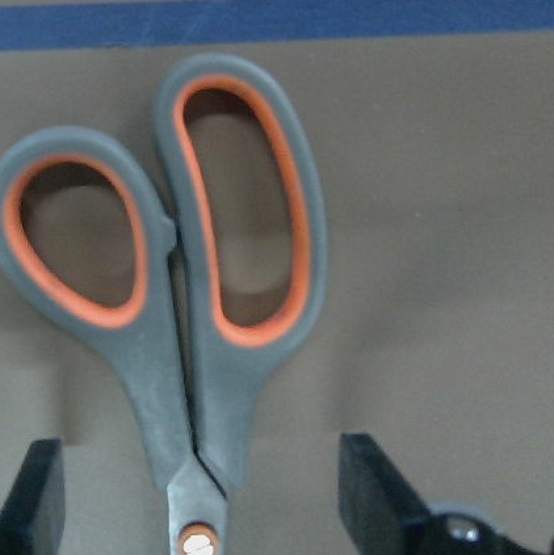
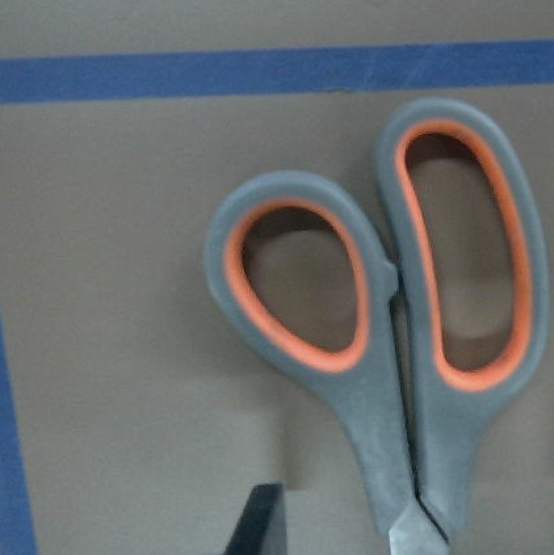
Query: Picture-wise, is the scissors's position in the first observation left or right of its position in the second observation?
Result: Left.
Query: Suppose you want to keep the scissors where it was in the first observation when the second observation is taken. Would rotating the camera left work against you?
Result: Yes.
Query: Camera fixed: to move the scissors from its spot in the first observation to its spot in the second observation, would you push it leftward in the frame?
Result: No.
